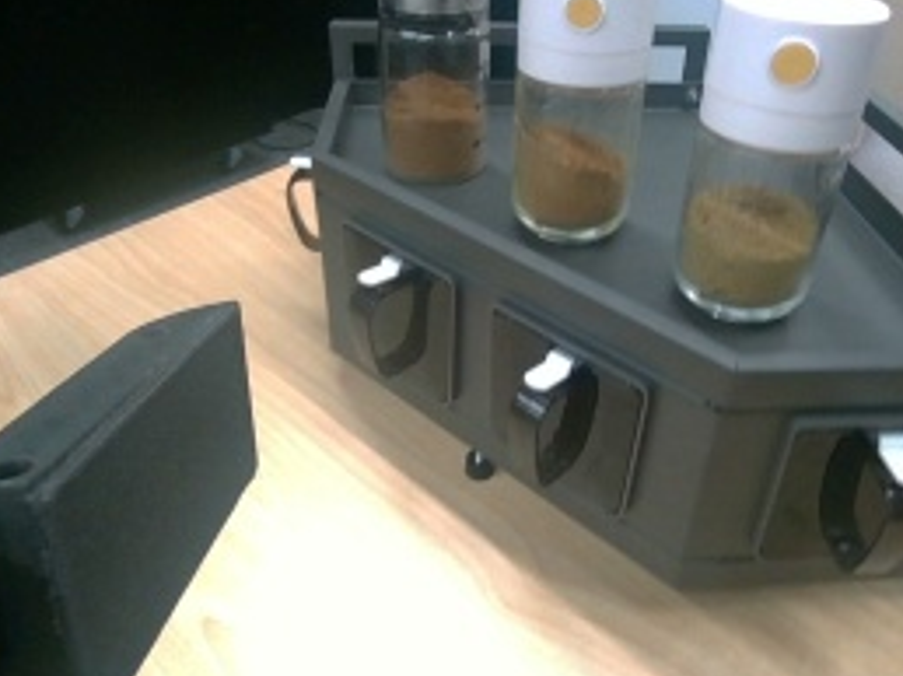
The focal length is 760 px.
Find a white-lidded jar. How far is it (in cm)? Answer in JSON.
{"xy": [799, 26], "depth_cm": 26.0}
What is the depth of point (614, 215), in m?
0.382
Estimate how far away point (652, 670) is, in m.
0.341
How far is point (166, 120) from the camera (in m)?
1.720
